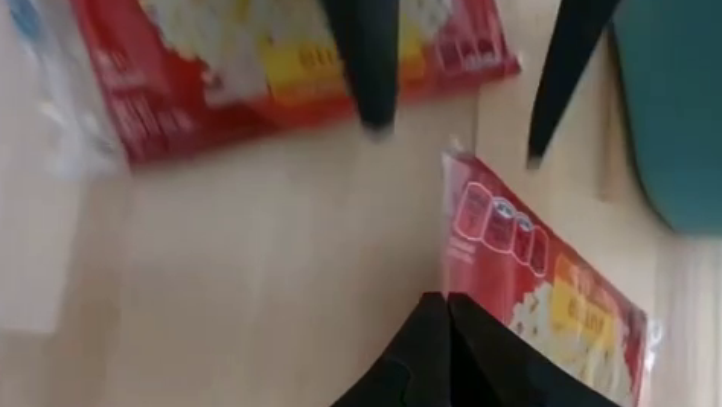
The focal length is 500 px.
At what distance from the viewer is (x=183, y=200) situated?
0.165m

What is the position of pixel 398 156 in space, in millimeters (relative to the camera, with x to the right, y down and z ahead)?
(15, -18, 195)

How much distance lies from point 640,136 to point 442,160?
0.360 ft

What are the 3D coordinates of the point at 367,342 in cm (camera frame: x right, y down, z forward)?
(0.3, 5.1, 17.9)

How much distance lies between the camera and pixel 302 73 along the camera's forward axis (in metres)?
0.168

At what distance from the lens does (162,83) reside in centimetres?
15.2

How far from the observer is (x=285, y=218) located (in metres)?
0.176

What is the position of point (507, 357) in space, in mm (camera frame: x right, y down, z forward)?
(22, 23, 71)

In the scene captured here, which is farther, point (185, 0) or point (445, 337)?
point (185, 0)

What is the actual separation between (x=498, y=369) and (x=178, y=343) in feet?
0.394

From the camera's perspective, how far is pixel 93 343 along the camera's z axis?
0.493 feet

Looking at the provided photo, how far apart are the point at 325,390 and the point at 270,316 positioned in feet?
0.108

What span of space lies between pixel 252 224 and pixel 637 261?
187mm

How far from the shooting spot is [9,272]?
0.481ft

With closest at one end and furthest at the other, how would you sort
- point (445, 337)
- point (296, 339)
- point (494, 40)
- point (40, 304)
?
point (445, 337) < point (40, 304) < point (296, 339) < point (494, 40)

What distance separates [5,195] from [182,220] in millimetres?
47

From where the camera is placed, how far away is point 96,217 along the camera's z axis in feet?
0.513

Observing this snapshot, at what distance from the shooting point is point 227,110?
6.29 inches

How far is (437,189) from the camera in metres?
0.199

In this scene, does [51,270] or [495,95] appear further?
[495,95]

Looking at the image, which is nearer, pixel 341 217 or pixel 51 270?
pixel 51 270

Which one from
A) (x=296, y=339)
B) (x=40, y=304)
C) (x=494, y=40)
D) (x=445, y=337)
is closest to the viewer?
(x=445, y=337)

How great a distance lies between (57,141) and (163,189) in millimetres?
32
